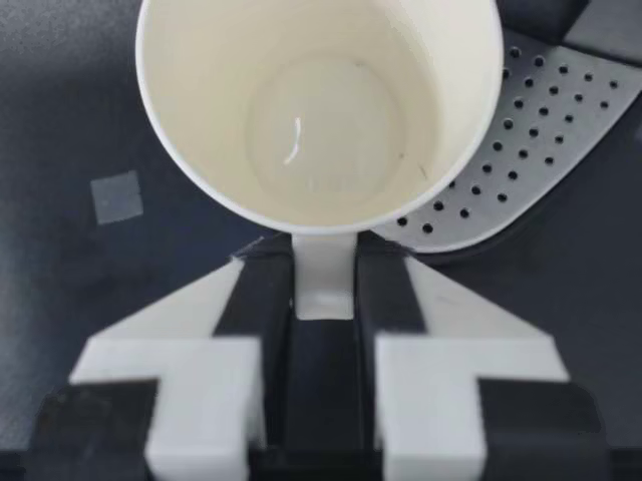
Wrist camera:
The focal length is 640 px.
Is point (504, 94) farther from the camera than point (28, 51)? Write 1 for yes and 0 for no.
Answer: 0
I'd like the distance from the camera to point (24, 228). Use centimeters.
Answer: 26.1 centimetres.
Give me the range from the camera to point (621, 345). Use centimeters.
Answer: 24.8 centimetres.
distance camera point (206, 230)
Use centimeters.
Answer: 25.9 centimetres.
Please tell me the depth of point (127, 352) as seen from the camera. Use centimeters.
Answer: 6.9 centimetres.
9.5 centimetres — is point (485, 174) closer than that to the camera? Write 1 for yes and 0 for no.
Answer: 0
